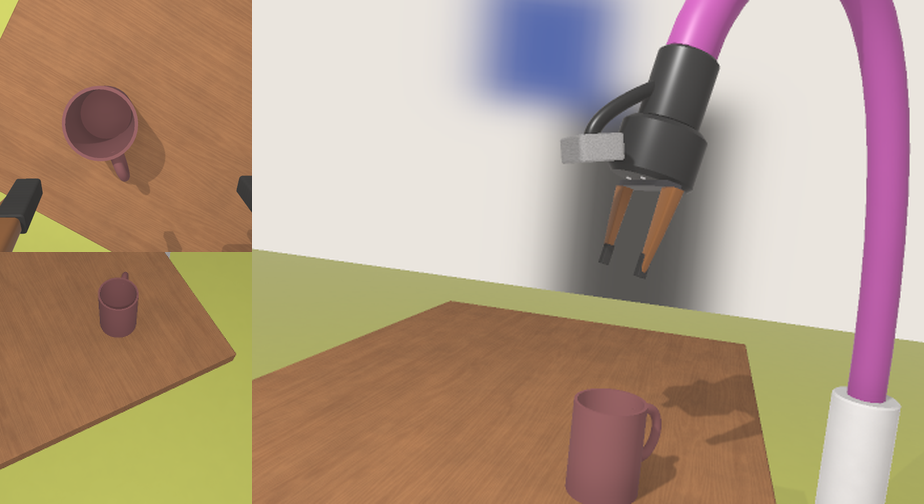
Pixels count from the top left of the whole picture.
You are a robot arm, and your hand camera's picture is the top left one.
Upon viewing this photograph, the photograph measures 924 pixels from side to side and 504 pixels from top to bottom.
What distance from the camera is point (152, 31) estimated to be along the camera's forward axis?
284 millimetres

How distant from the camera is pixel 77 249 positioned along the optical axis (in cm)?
109.8

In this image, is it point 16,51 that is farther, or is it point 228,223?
point 228,223

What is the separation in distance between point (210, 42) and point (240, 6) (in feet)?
0.17

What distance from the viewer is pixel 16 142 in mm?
303

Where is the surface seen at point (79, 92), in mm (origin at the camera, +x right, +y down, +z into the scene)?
(-41, -29, 210)

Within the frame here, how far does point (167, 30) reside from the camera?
0.932 ft

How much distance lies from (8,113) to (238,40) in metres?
0.29

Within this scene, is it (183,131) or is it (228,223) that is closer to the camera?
(183,131)

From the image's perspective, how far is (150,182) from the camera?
1.033 ft

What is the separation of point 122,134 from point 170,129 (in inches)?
2.41

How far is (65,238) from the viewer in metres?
1.09

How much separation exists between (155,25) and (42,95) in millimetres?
158

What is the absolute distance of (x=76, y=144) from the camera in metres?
0.23

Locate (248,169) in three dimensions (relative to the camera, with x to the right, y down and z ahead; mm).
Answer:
(156, 55, 314)

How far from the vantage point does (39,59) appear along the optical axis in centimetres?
28.7
